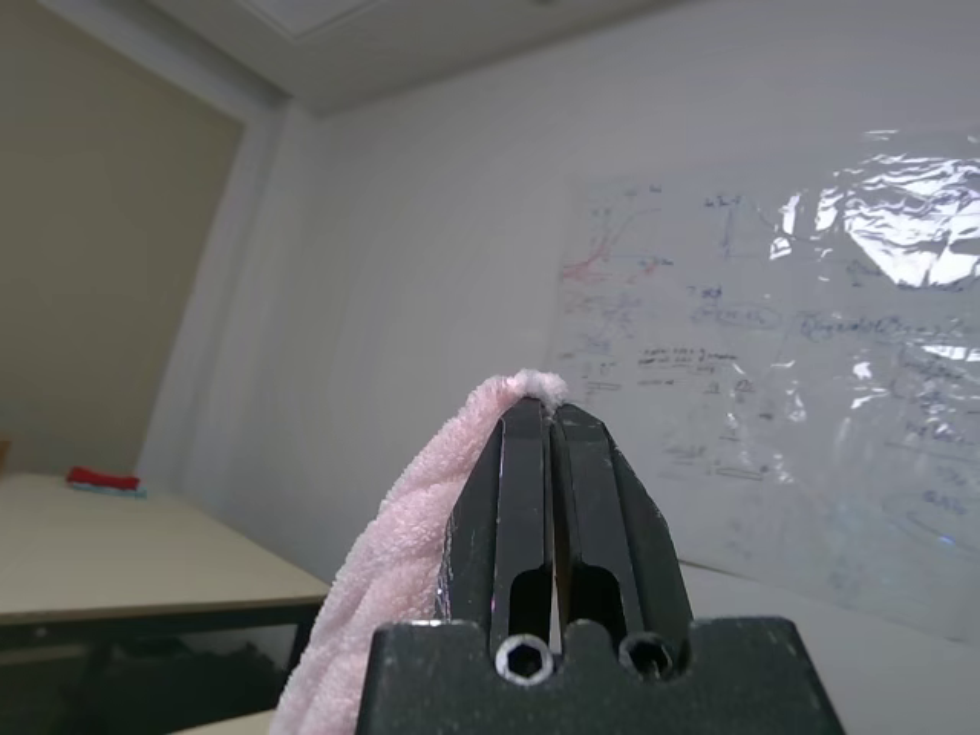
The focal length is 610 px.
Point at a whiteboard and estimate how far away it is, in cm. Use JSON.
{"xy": [798, 320], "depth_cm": 126.7}
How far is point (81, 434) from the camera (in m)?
2.231
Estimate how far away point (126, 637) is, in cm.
107.3
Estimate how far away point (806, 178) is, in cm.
132.6
